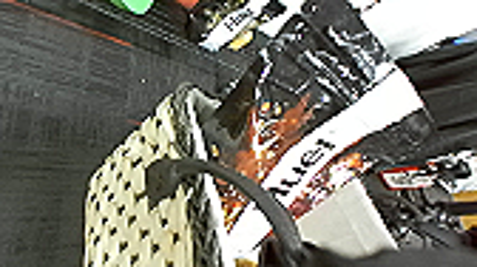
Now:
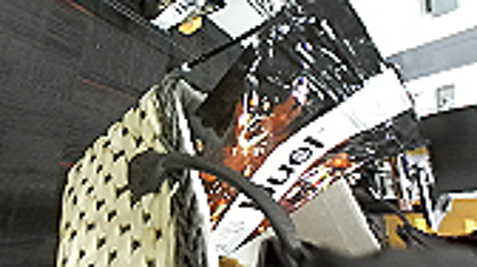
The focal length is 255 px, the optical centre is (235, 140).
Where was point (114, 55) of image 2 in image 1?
[161, 87]
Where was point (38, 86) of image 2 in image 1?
[88, 140]
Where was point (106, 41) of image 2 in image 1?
[150, 72]
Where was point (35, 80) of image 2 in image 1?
[84, 134]
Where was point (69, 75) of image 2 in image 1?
[118, 120]
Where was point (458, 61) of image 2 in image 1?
out of view
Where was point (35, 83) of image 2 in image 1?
[84, 137]
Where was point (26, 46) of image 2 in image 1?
[71, 97]
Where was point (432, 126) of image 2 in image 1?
out of view
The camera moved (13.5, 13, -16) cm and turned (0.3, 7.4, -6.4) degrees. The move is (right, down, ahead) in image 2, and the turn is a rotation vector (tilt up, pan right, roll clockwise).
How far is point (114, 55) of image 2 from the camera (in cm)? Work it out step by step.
Same point in image 1: (161, 87)
Lens distortion: small
Corrected for the turn = (161, 87) rotated by (-0.3, -7.4, 6.4) degrees = (131, 76)
Shift in y = 76 - 55 = 21 px
Pixels from centre = 76 - 140 = -64 px
Depth = (focal length · move down - pixels from centre · move ahead) / shift = (255 · 13 - (-64) · (-16)) / 21 = (3315 - 1024) / 21 = 2291 / 21 = 109.1 cm
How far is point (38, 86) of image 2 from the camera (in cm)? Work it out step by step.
Same point in image 1: (88, 140)
Lens distortion: small
Corrected for the turn = (88, 140) rotated by (-0.3, -7.4, 6.4) degrees = (41, 122)
Shift in y = 122 - 86 = 36 px
Pixels from centre = 122 - 140 = -18 px
Depth = (focal length · move down - pixels from centre · move ahead) / shift = (255 · 13 - (-18) · (-16)) / 36 = (3315 - 288) / 36 = 3027 / 36 = 84.1 cm
